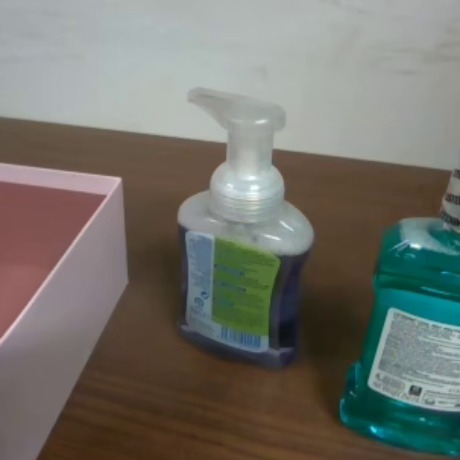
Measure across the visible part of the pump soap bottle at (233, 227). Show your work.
Actual size ≈ 7.8 cm
Edges: (177, 222), (313, 234)
Apparent size = √((313 - 177)² + (234 - 222)²) = 137 px
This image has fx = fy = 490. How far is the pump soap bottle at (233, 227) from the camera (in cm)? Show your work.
Depth = focal length × actual size / apparent size = 490 × 7.8 / 137 = 27.9 cm
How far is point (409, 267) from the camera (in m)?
0.214
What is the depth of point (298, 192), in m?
0.527
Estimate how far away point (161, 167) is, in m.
0.567
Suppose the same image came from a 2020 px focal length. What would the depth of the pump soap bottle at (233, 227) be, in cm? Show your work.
Depth = focal length × actual size / apparent size = 2020 × 7.8 / 137 = 115.0 cm
